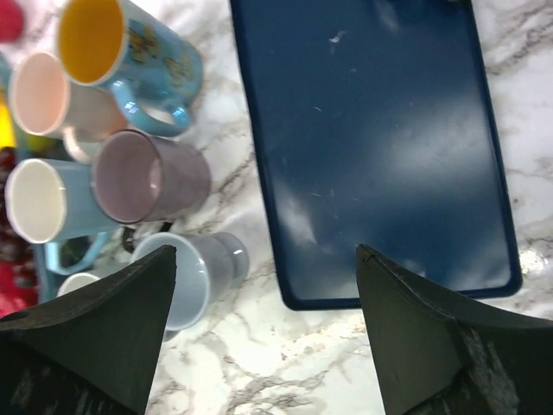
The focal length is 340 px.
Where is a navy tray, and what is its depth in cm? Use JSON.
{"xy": [372, 147], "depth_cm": 32.0}
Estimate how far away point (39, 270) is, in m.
0.37
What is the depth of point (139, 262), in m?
0.12
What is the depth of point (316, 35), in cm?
33.4
